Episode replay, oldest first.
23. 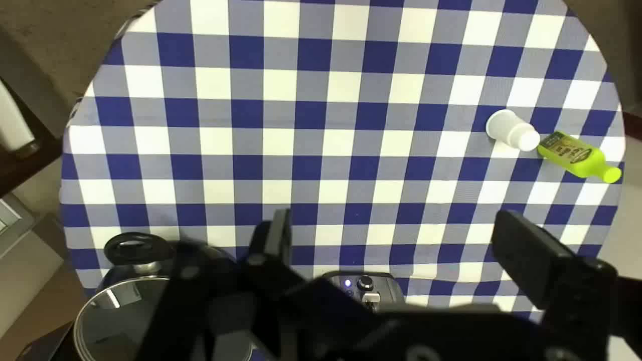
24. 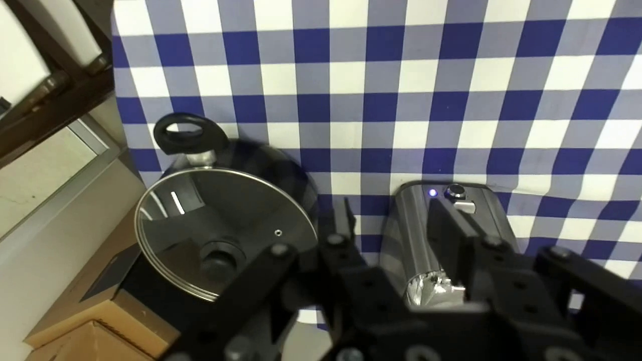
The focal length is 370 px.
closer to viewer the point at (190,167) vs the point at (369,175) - the point at (190,167)
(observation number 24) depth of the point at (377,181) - 55.2 cm
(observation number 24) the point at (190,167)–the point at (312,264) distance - 35.9 cm
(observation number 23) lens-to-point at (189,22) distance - 45.4 cm
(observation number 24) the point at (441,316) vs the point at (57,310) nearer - the point at (441,316)
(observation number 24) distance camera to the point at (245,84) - 48.7 cm
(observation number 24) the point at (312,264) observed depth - 12.0 cm
